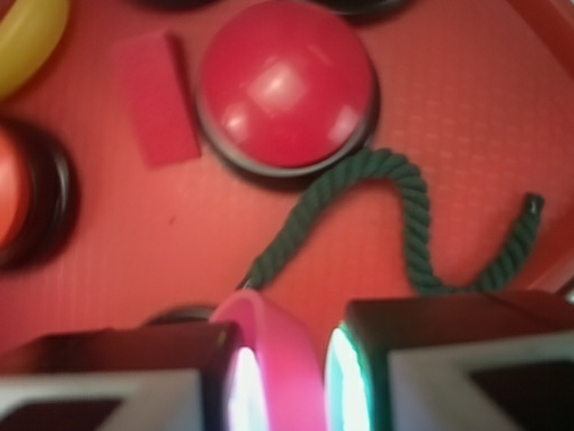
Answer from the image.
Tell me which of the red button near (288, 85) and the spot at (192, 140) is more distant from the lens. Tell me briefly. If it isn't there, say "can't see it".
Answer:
Looks like the spot at (192, 140).
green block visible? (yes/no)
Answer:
No.
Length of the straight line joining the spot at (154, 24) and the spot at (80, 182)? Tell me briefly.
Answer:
About 9.3 centimetres.
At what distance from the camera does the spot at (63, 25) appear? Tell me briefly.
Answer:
It's roughly 18.8 centimetres from the lens.
